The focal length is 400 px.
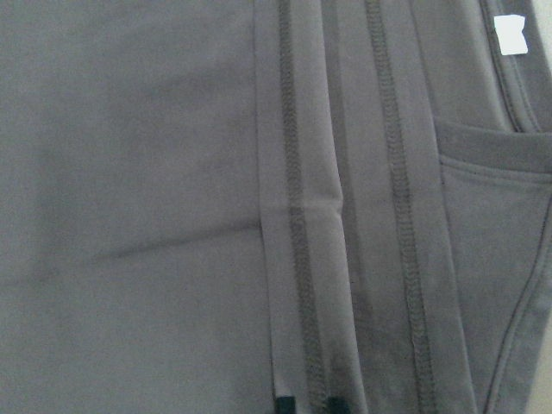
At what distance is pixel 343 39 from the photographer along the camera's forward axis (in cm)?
19.5

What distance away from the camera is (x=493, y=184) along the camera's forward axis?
17.5cm

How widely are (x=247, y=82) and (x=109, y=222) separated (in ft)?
0.319

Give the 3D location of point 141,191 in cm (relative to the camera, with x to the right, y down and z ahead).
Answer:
(-6.7, -0.7, 19.7)

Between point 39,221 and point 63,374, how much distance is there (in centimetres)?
7.6

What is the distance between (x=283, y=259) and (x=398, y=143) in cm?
7.5

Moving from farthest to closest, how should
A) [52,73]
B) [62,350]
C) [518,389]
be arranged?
[52,73] → [62,350] → [518,389]

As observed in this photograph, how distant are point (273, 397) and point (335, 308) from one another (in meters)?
0.047

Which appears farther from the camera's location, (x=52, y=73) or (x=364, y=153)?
(x=52, y=73)

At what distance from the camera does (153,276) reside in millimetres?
190

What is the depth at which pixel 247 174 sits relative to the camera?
0.191 m

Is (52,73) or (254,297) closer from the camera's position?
(254,297)

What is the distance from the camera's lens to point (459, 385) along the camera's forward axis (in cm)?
16.4

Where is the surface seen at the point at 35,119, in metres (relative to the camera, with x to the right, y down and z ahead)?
(-0.128, -0.046, 0.210)

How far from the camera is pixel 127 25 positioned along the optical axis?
0.211 metres

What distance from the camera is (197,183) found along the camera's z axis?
0.194m

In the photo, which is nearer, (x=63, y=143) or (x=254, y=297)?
(x=254, y=297)

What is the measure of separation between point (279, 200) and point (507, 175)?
10.1cm

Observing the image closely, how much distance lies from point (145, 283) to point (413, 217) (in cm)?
12.8

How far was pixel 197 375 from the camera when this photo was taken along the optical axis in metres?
0.180

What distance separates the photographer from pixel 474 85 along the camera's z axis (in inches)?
7.19

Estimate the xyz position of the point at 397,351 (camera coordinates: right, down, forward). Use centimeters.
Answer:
(5.1, 6.2, 17.1)

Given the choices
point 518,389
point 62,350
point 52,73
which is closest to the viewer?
point 518,389
